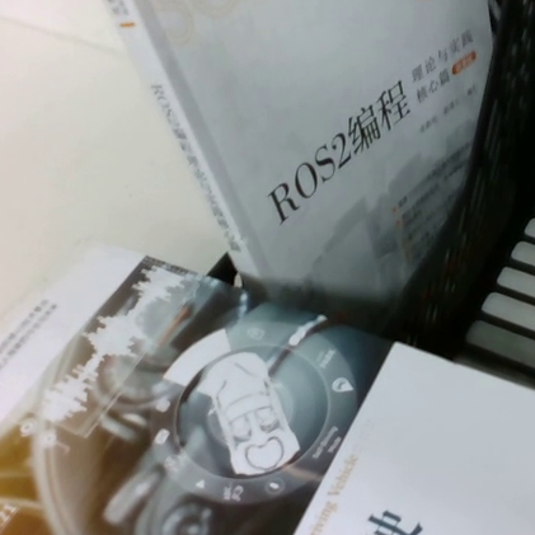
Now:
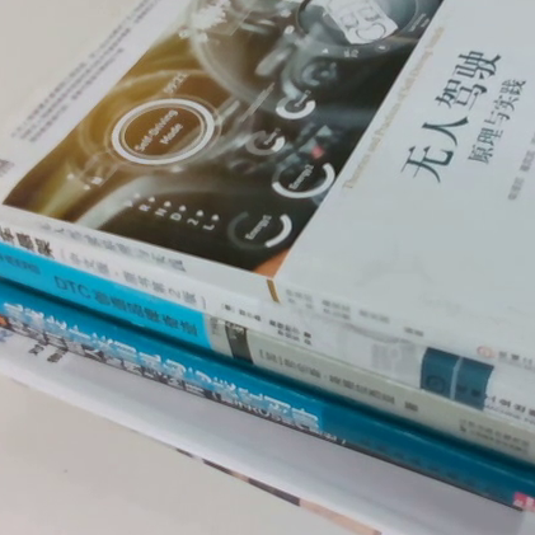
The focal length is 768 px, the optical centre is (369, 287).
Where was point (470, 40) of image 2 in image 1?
[387, 487]
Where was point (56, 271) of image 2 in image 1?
out of view
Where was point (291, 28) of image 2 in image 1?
[165, 434]
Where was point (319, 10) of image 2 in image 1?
[206, 404]
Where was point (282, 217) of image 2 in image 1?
out of view
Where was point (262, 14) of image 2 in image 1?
[133, 402]
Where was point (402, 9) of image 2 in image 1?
[309, 414]
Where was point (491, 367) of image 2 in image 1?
out of view
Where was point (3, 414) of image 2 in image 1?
out of view
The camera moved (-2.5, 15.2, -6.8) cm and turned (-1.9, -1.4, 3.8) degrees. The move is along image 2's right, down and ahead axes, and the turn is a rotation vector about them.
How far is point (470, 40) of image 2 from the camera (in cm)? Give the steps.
In image 1: (387, 487)
Lens distortion: small
With the camera's turn undone = (387, 487) rotated by (1.9, 1.4, -3.8) degrees = (418, 458)
Shift in y = 458 - 40 = 418 px
Pixels from centre = 458 - 287 = 171 px
Depth = (focal length * move down - pixels from centre * move ahead) / shift = (768 * 15.2 - 171 * (-6.8)) / 418 = (11673.6 - (-1162.8)) / 418 = 12836.4 / 418 = 30.7 cm
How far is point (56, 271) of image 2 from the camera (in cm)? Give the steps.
In image 1: out of view, so can't triangulate
Depth by eye ~ 28.0 cm
